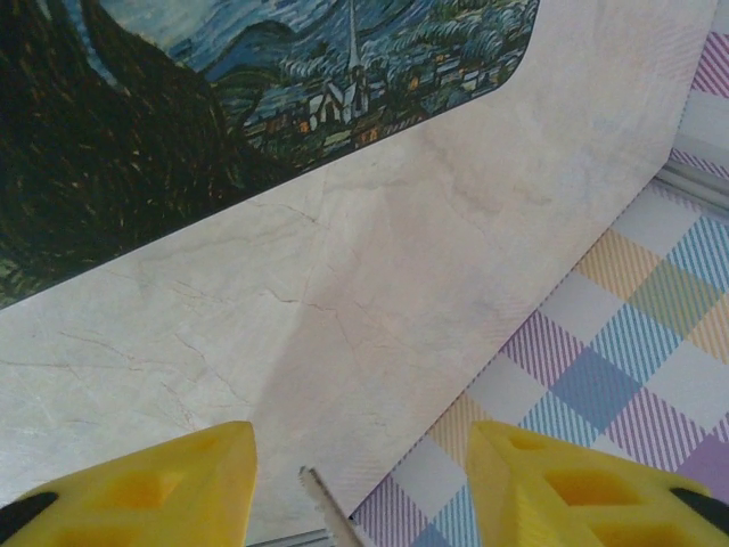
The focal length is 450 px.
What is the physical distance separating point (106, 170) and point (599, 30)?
355 millimetres

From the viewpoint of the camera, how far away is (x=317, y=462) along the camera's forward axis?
1.446 feet

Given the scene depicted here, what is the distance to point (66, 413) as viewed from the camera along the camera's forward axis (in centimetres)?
20.5

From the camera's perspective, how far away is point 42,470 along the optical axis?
8.50 inches

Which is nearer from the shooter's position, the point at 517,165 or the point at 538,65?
the point at 538,65

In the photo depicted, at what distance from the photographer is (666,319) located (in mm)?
638

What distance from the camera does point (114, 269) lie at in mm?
179

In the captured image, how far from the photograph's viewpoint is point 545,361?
26.82 inches

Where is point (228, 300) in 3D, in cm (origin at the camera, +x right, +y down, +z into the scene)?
(-6.7, 1.3, 23.2)

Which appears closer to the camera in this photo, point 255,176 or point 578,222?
point 255,176

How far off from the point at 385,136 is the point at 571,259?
570 mm

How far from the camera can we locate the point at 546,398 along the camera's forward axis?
663mm

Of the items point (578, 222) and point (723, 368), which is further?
point (723, 368)

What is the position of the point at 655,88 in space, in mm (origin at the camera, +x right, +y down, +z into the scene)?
(303, -190, 450)

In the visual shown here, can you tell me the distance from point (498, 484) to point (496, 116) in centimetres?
26.7

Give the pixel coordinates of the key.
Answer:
(325, 508)

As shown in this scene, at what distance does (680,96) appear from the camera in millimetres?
517

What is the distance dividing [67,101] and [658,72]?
20.55 inches
